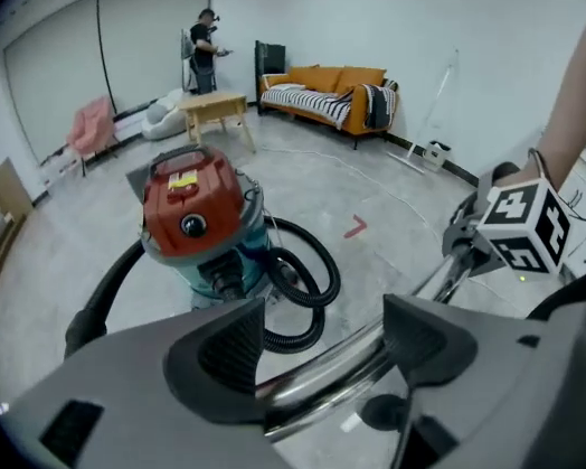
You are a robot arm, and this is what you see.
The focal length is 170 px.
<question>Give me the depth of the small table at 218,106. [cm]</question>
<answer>It's roughly 91.2 centimetres from the lens.</answer>
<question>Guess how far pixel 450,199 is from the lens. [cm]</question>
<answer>I'd estimate 89.0 centimetres.</answer>
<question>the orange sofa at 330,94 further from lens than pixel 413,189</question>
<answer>Yes</answer>
